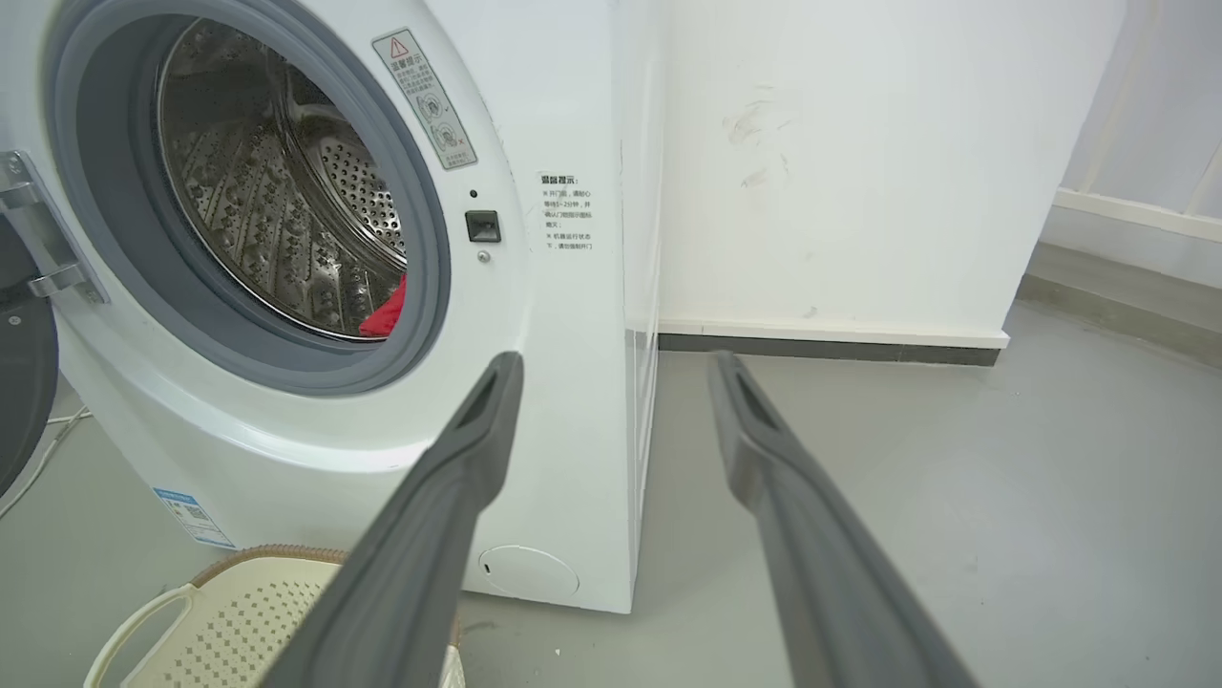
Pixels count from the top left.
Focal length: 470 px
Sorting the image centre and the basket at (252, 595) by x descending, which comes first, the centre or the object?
The centre
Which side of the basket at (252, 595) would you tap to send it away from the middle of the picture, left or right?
Right
